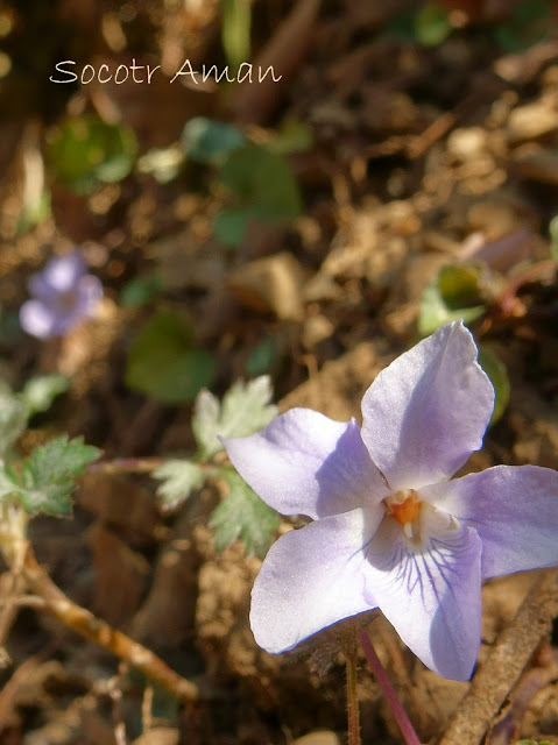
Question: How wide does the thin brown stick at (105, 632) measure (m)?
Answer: 0.002 m.

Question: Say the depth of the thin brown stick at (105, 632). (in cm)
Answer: 11.2 cm.

